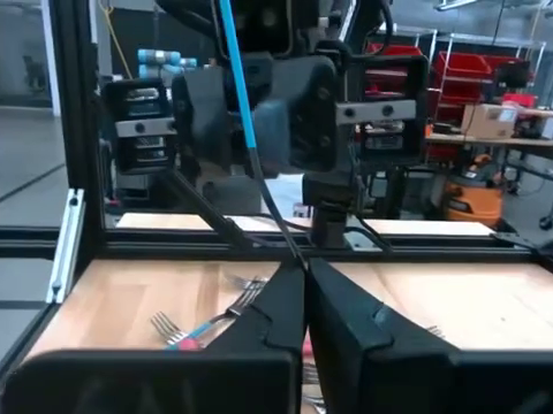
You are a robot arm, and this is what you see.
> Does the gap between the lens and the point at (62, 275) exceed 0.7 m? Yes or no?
no
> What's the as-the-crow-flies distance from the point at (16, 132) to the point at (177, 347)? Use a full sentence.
The point at (177, 347) lies at a distance from the point at (16, 132) of about 5.70 m.
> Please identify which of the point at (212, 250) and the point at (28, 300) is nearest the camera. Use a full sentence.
The point at (212, 250) and the point at (28, 300) differ in depth, and the closer of them is the point at (212, 250).
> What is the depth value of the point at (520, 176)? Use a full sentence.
The camera is separated from the point at (520, 176) by 3.77 m.
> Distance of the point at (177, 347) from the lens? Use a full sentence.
Looking through the camera, the point at (177, 347) is about 0.36 m away.
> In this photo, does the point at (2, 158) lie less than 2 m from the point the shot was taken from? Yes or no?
no
